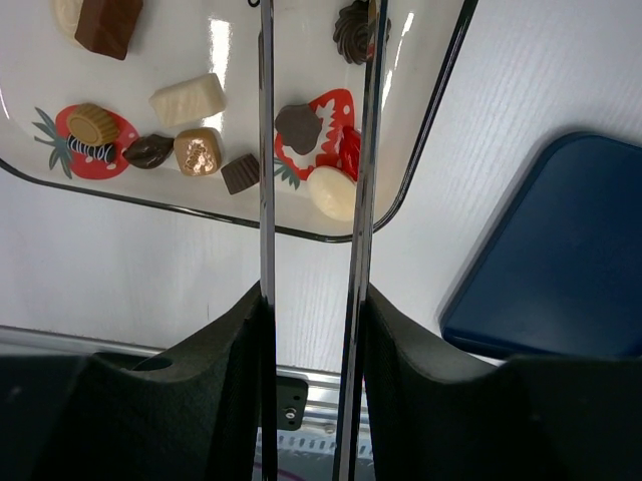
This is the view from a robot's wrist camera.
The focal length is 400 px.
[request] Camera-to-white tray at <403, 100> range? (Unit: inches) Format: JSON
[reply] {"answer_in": 8.8}
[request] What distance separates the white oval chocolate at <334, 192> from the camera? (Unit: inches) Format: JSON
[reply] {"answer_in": 9.4}
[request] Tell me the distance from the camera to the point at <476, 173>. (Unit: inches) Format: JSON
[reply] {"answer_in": 9.8}
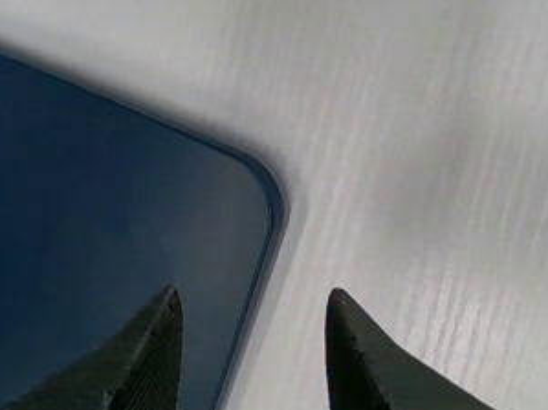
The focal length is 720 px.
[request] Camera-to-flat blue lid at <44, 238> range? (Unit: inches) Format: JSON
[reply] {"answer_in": 11.7}
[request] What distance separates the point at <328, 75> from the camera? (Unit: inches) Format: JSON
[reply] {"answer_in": 9.4}
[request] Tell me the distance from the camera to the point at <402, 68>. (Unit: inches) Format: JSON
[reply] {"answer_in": 9.1}
